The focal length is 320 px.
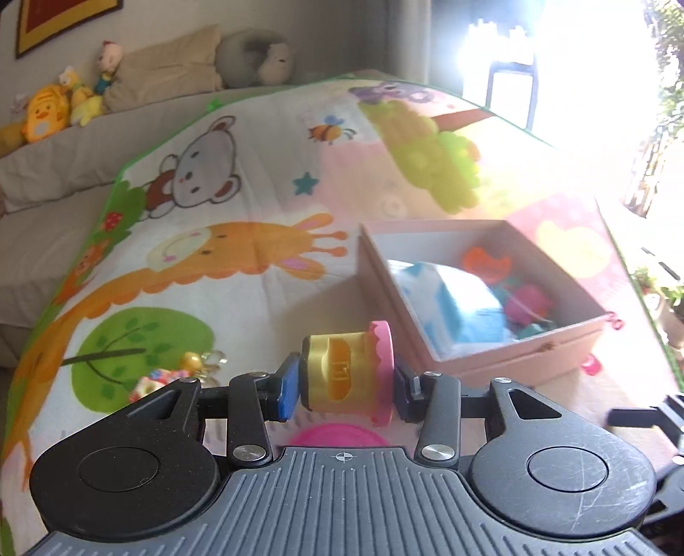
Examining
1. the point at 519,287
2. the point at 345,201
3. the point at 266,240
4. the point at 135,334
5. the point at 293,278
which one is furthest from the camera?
the point at 345,201

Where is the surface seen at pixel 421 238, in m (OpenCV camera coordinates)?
(0.091, -0.050, 0.360)

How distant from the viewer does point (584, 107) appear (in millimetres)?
1653

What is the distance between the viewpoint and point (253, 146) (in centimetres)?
56.0

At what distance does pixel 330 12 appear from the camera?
97.5 centimetres

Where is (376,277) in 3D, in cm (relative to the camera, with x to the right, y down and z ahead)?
(3.1, -0.4, 29.3)

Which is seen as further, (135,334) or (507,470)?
(135,334)

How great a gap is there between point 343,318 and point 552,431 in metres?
0.261

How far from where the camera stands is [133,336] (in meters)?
0.274

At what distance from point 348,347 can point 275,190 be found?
0.475 meters

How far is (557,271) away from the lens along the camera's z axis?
286 millimetres

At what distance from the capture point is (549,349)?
0.679ft

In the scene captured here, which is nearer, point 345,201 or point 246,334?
point 246,334

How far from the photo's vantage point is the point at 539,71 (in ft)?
6.012

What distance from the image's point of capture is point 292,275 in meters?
0.368

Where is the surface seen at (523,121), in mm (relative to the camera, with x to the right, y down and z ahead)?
(1645, -1459, 2296)

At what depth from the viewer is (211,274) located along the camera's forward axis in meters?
0.363

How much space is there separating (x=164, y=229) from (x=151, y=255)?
0.140m

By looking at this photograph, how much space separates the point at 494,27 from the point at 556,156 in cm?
169.4

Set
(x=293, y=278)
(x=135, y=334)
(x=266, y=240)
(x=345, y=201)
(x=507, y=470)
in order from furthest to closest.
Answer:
(x=345, y=201), (x=266, y=240), (x=293, y=278), (x=135, y=334), (x=507, y=470)

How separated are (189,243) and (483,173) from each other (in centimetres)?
48.7

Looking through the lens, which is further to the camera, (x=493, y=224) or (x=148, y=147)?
(x=148, y=147)

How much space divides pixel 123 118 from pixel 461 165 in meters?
1.142
